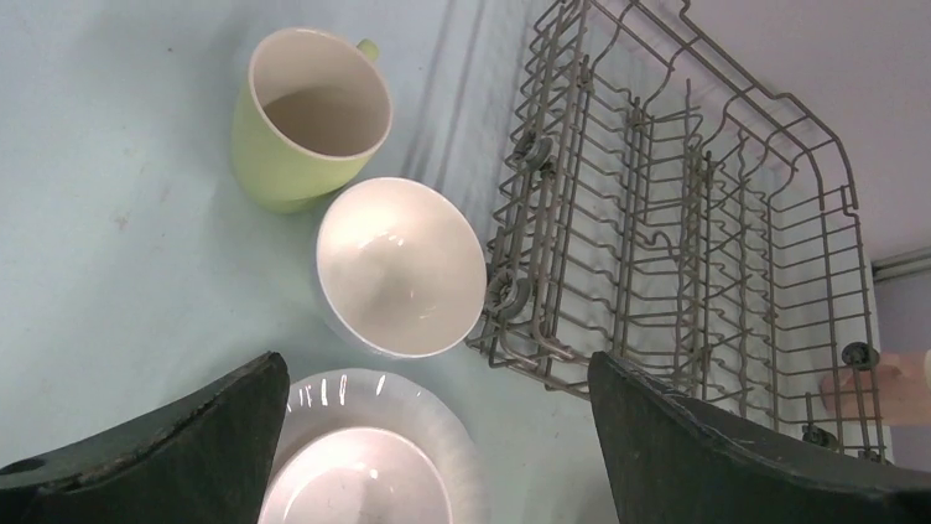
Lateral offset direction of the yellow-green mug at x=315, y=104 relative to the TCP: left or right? left
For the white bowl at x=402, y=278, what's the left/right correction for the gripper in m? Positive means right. -0.024
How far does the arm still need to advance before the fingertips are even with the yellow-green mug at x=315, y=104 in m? 0.225
